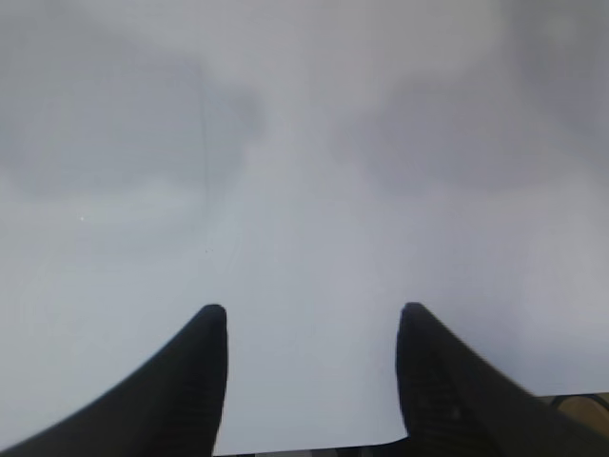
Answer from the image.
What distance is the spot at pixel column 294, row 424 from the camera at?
254 millimeters
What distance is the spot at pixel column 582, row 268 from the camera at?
268 millimeters
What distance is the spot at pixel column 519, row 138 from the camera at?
251 millimeters
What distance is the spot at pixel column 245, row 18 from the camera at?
223 millimeters
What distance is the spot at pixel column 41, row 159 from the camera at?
219 millimeters
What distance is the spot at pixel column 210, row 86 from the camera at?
225 millimeters
